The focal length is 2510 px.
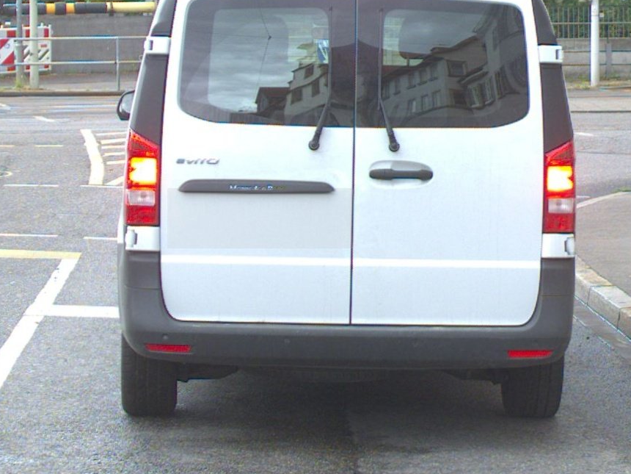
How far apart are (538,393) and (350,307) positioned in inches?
39.4

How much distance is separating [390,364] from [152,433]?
1.17 m

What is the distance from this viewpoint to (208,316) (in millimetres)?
9738

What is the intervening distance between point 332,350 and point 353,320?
152mm

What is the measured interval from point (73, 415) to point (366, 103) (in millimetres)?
2275

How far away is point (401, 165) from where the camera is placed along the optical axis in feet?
31.8

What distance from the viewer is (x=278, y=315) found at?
9.73m

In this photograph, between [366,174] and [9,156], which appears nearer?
[366,174]

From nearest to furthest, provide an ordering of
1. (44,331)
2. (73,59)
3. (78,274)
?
1. (44,331)
2. (78,274)
3. (73,59)

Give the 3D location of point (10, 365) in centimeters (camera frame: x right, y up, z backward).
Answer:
(-149, -62, -1240)

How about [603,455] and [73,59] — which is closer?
[603,455]

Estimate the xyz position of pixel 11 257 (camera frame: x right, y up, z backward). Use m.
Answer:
(-2.08, -0.14, -17.31)

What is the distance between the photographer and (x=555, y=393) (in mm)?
10233

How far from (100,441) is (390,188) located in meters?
1.64

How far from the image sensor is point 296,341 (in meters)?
9.71

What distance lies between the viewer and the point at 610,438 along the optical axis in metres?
10.4

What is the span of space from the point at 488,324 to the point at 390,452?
0.66 m

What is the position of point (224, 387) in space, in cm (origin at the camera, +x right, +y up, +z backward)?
(-38, -62, -1050)

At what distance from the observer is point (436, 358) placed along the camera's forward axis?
31.7 ft

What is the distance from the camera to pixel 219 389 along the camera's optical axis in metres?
10.2

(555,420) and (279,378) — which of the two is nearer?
(279,378)

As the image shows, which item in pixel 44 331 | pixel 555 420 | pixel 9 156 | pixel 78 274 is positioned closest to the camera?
pixel 555 420

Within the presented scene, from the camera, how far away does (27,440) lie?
1037 centimetres
